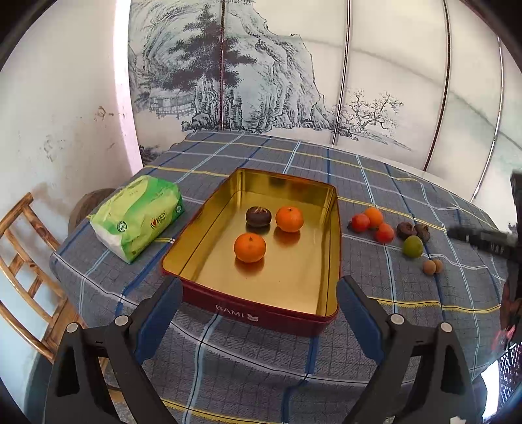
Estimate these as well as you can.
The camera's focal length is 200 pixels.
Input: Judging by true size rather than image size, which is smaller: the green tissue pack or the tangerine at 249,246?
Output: tangerine
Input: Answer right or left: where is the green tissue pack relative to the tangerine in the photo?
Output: left
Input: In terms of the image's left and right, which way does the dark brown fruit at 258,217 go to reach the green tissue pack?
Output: left
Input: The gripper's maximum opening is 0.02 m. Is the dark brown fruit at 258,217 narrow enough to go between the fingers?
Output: nope
